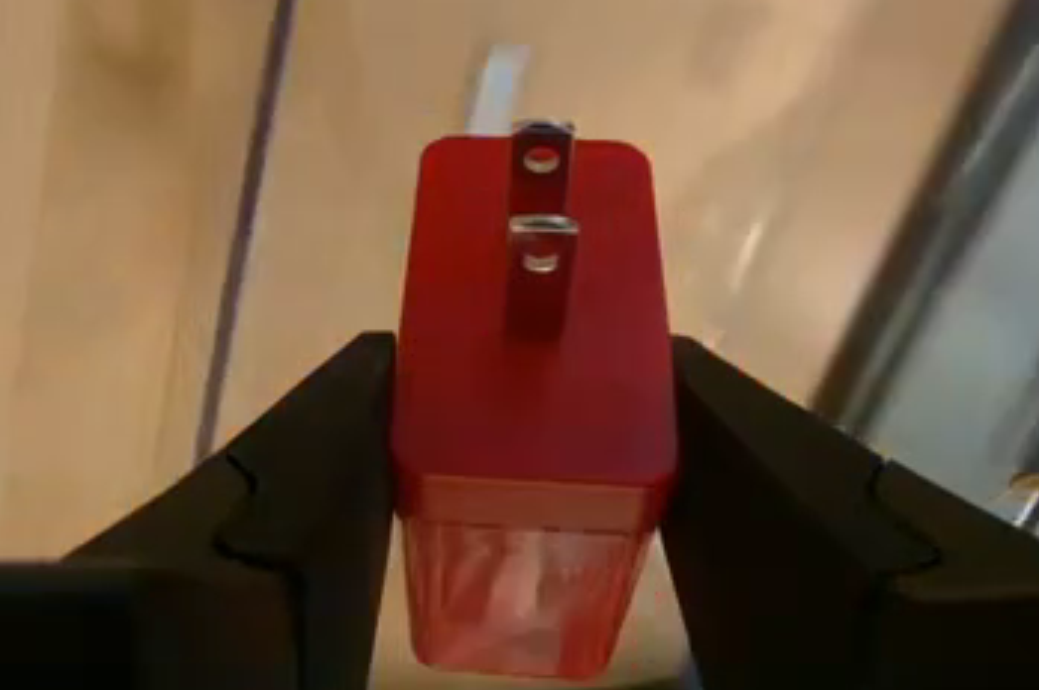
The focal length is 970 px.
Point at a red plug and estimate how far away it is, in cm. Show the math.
Pixel: (531, 417)
Opposite edges: (394, 400), (671, 400)
Size in pixels = 671 − 394 = 277 px
Actual size ≈ 2.6 cm
Distance = focal length × actual size ÷ size in pixels = 970 × 2.6 ÷ 277 = 9.1 cm
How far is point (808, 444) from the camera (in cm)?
7.7
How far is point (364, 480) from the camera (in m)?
0.080
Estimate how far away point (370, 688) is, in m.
0.292
